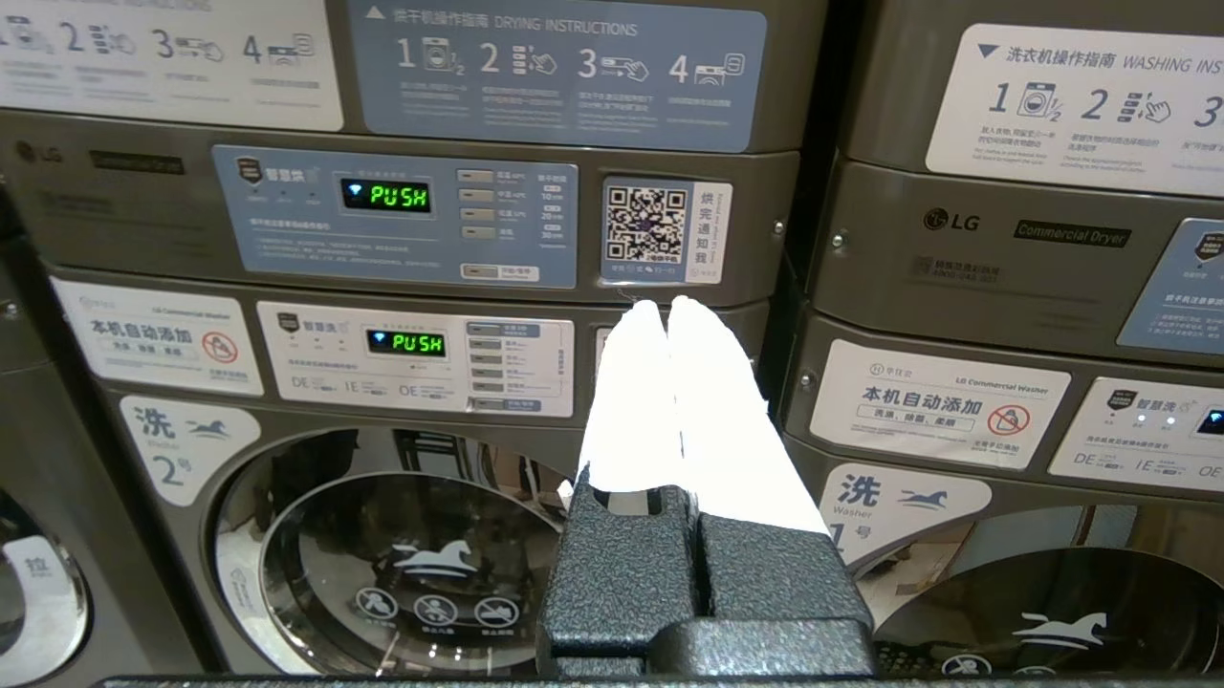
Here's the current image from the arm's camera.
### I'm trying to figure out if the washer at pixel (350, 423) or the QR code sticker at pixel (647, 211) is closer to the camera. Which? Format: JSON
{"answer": "QR code sticker"}

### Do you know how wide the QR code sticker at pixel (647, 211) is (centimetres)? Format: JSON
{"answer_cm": 6.4}

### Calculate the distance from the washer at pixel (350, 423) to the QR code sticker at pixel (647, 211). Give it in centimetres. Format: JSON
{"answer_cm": 35.2}

